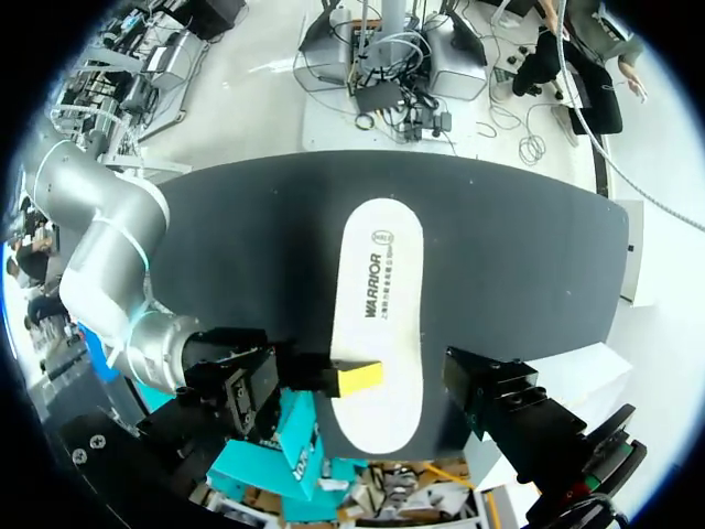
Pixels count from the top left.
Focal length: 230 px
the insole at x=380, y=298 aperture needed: 7.1cm
